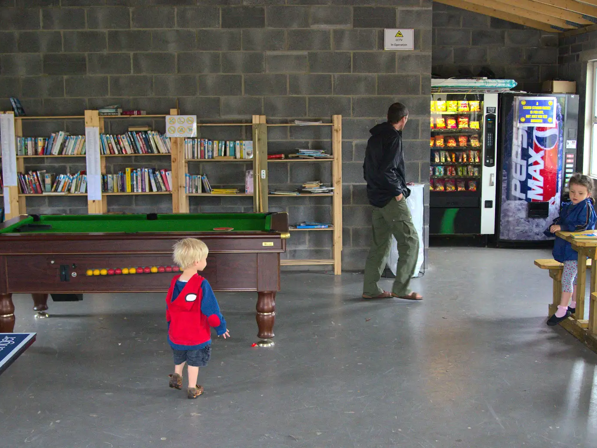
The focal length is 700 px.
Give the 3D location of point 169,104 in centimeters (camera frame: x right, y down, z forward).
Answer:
(-136, -126, 730)

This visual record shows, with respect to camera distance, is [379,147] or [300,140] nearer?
[379,147]

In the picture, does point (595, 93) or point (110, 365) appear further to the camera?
point (595, 93)

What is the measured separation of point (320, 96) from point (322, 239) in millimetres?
1522

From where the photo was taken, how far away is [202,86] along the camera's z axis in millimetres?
7265

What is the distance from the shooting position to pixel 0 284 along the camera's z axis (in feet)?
15.7

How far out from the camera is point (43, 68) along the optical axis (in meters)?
7.27

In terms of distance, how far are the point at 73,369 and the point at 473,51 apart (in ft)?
22.8

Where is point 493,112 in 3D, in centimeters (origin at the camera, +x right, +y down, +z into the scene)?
(244, -139, 870)

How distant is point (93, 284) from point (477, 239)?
19.3ft

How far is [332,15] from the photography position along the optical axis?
23.5ft

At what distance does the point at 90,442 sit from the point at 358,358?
74.4 inches

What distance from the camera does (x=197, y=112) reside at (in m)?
7.30

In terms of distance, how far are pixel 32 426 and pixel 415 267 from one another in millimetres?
3617

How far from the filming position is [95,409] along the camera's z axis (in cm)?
386

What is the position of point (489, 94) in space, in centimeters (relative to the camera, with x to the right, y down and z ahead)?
(238, -161, 866)

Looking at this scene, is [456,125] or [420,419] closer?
[420,419]

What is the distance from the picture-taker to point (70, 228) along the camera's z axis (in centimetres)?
534

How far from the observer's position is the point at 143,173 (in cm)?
725

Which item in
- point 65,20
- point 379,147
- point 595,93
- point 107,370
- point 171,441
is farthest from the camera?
point 595,93

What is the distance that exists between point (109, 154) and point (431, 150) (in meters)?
4.09

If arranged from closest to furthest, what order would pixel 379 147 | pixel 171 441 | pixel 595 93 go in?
pixel 171 441, pixel 379 147, pixel 595 93

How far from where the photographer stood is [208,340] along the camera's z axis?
13.0 ft
